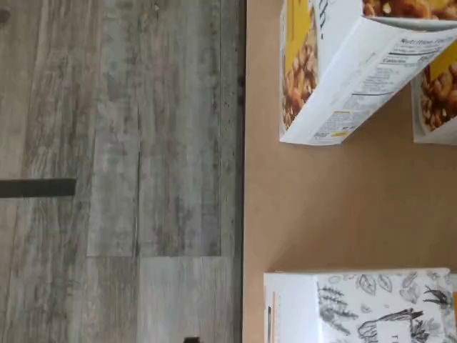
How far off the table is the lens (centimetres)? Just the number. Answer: 38.0
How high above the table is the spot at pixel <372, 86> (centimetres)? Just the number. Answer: 13.4
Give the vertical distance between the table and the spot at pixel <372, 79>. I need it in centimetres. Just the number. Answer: 14.4
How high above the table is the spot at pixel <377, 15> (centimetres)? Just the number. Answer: 20.2
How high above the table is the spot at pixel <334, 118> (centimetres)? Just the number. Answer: 7.5
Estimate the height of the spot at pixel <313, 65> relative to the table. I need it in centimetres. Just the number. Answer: 12.5
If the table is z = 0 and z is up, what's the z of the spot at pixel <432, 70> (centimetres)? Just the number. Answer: 4.6
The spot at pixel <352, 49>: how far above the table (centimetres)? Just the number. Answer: 17.6
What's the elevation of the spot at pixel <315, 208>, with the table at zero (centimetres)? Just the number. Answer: 0.0
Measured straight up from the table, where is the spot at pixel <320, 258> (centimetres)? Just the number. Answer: 0.0
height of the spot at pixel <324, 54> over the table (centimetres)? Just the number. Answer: 14.7
